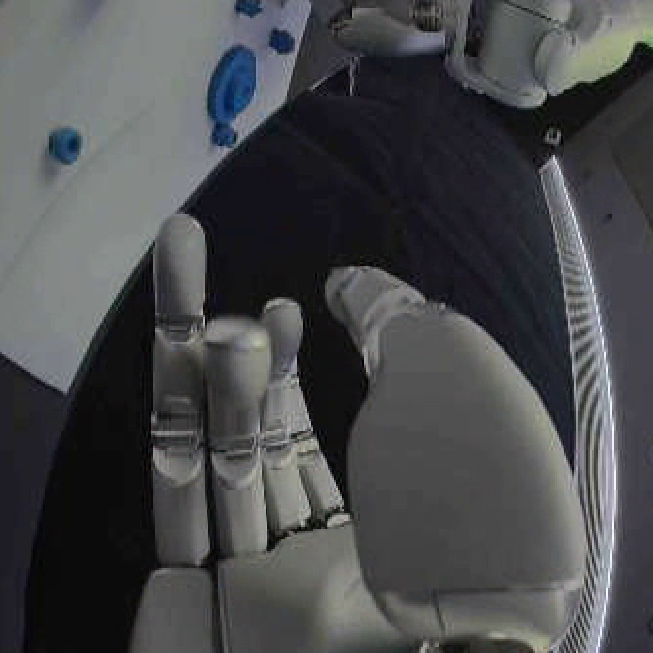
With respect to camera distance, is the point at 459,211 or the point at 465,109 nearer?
the point at 459,211

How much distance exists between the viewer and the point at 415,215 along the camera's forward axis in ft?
4.039

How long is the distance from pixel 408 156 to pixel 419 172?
10.1 cm

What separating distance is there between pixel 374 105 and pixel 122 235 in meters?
1.706

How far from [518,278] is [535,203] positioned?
1214mm

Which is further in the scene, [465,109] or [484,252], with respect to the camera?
[465,109]

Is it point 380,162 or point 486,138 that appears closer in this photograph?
point 380,162

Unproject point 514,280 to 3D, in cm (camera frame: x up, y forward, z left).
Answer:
(27.2, 142.4, -117.9)

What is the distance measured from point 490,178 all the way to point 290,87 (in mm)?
2034

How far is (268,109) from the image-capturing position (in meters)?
0.325

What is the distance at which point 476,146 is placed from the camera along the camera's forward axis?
6.020 feet

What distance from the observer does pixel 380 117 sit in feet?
4.678

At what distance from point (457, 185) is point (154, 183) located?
5.654ft

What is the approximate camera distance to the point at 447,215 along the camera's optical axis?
1.336 meters

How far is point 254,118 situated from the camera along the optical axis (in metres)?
0.304

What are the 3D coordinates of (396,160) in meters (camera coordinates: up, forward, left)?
(0.729, 1.320, -0.358)

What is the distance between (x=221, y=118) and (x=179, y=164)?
0.050 metres

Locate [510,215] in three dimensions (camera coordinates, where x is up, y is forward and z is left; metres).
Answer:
(0.729, 1.681, -1.373)

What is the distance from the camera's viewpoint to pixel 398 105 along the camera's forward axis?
156.9 cm

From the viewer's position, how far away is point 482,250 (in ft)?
4.503

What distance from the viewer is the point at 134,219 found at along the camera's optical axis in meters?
0.185
